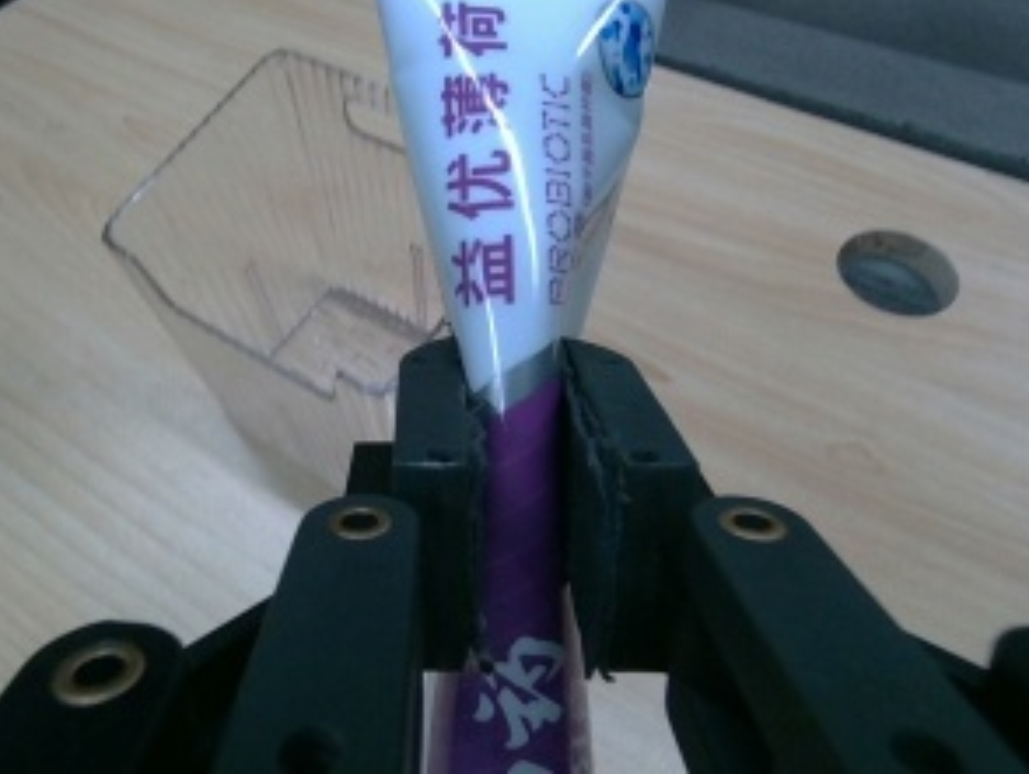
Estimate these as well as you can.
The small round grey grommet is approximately 0.05 meters in width.
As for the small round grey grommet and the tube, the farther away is the small round grey grommet.
